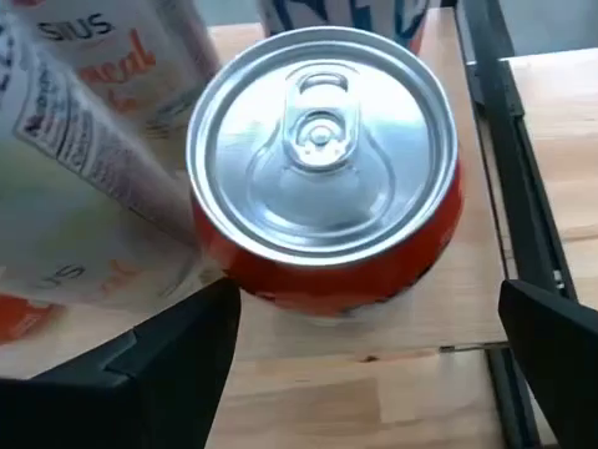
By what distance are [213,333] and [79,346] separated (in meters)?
0.145

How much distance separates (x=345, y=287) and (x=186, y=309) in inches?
1.36

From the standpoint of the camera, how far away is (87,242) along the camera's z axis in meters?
0.102

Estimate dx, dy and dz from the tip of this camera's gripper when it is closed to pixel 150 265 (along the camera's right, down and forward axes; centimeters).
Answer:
(-6.8, -0.6, 2.3)

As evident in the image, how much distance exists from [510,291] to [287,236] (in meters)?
0.058

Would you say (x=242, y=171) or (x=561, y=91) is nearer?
(x=242, y=171)

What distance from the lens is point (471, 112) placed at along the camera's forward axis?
21.1 cm

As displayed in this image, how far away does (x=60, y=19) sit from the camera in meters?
0.126

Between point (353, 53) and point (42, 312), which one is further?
point (42, 312)

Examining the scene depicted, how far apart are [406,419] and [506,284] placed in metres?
0.244

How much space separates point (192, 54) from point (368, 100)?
10.0 centimetres

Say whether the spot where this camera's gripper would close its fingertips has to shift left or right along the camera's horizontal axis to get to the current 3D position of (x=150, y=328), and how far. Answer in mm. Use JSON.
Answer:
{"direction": "left", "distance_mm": 50}

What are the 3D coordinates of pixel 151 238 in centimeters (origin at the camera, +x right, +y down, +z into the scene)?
(-4.3, 0.4, 12.5)

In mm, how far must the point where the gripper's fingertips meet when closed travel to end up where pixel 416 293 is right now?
85

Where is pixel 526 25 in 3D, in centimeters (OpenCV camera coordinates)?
(87.1, -76.4, 145.2)

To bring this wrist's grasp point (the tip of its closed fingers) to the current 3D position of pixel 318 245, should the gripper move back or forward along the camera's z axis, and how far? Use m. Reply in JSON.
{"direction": "back", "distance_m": 0.019}

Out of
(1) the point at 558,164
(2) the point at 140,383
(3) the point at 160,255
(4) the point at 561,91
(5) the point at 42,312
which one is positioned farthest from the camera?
(4) the point at 561,91

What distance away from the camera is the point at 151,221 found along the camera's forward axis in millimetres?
122

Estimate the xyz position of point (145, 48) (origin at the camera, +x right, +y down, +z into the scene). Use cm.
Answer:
(-5.3, -6.2, 14.7)

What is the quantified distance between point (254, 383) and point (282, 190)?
10.67 inches

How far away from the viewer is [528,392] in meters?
0.283

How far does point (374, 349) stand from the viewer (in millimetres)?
182

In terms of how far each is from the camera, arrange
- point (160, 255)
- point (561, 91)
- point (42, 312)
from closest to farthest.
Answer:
point (160, 255) → point (42, 312) → point (561, 91)

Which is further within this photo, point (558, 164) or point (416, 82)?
point (558, 164)

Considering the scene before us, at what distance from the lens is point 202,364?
0.275 ft

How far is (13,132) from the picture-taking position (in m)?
0.075

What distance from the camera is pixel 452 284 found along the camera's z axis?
18.3 cm
